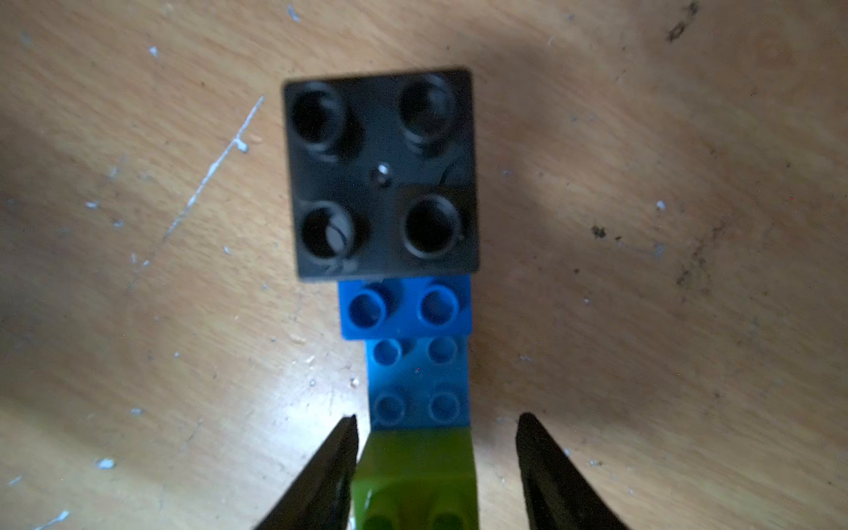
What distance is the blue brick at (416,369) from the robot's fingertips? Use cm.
Around 2.6cm to the blue brick at (416,369).
